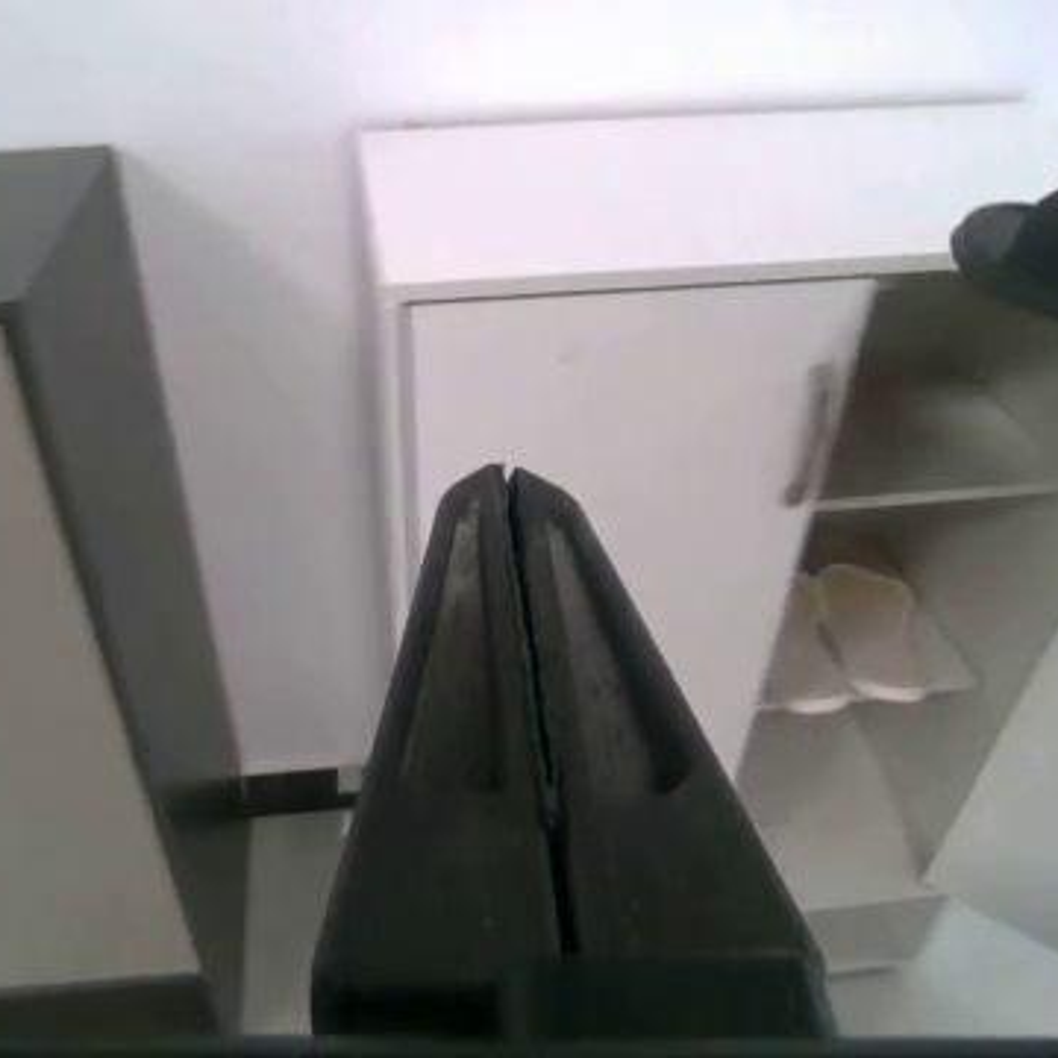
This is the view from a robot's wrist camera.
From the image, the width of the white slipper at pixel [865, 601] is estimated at 7 cm.
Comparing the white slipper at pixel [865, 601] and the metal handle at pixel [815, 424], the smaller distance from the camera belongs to the metal handle.
